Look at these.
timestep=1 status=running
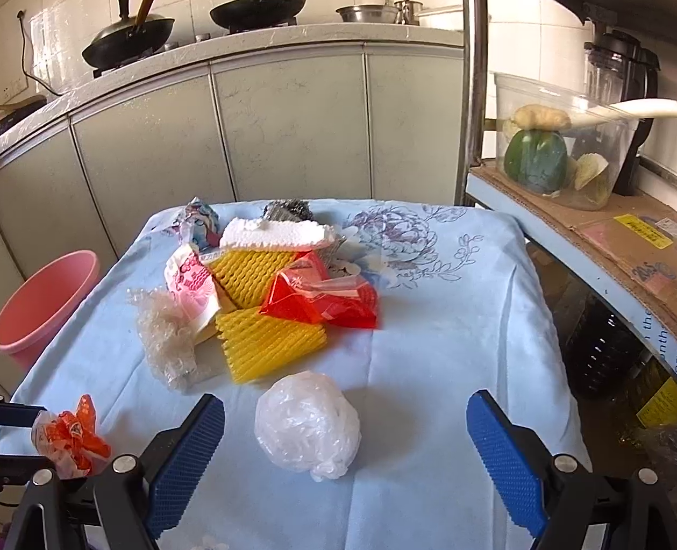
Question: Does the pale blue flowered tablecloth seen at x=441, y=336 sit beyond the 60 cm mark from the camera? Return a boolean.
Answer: false

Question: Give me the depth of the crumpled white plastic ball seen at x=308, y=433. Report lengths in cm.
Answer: approximately 15.6 cm

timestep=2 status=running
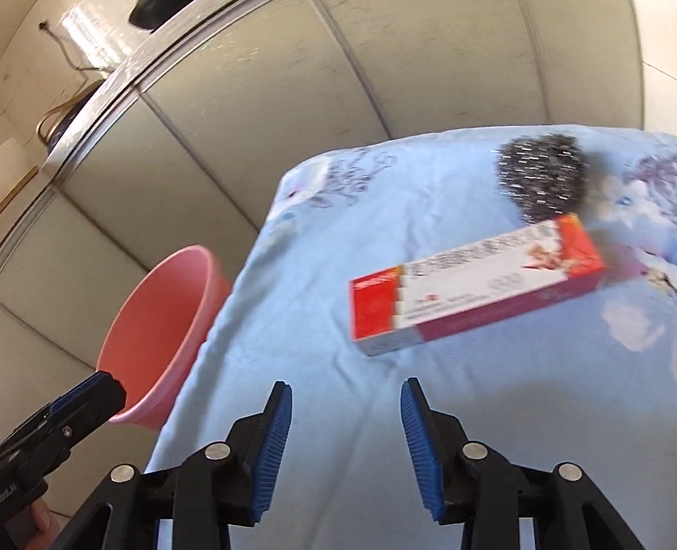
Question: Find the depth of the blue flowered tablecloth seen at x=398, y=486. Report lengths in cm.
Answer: approximately 13.1 cm

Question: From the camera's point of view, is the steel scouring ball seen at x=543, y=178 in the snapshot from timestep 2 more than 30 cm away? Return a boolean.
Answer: false

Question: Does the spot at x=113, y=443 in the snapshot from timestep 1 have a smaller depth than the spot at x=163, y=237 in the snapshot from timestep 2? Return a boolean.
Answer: true

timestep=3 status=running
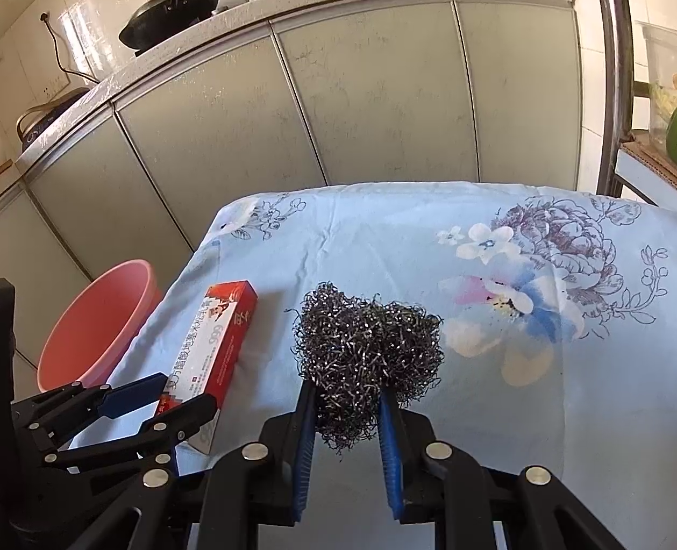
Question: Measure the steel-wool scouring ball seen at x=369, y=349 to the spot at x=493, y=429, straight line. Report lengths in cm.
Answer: approximately 9.5 cm

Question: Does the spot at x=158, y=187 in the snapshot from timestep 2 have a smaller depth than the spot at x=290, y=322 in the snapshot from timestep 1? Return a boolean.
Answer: false

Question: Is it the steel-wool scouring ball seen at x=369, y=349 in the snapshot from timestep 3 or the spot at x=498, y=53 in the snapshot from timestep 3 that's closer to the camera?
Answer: the steel-wool scouring ball seen at x=369, y=349 in the snapshot from timestep 3

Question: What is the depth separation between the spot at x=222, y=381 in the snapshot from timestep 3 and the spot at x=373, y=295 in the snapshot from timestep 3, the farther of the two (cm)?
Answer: approximately 3.4 cm

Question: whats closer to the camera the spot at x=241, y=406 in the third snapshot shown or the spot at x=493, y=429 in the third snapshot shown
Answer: the spot at x=493, y=429 in the third snapshot shown

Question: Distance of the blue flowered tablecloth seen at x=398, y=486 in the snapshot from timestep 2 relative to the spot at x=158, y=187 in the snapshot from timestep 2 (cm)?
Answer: approximately 81.7 cm

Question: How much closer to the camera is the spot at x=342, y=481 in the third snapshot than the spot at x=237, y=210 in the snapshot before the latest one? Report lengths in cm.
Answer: 64.4 cm

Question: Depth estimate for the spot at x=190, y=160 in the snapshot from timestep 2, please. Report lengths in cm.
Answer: approximately 68.0 cm

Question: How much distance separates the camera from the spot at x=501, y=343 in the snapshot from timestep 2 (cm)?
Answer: approximately 15.2 cm

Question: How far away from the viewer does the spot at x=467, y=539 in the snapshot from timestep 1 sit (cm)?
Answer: approximately 12.8 cm

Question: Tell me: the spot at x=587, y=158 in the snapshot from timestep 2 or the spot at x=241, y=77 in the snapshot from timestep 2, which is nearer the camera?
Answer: the spot at x=587, y=158 in the snapshot from timestep 2

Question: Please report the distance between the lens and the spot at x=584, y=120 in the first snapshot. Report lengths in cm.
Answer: approximately 29.1 cm

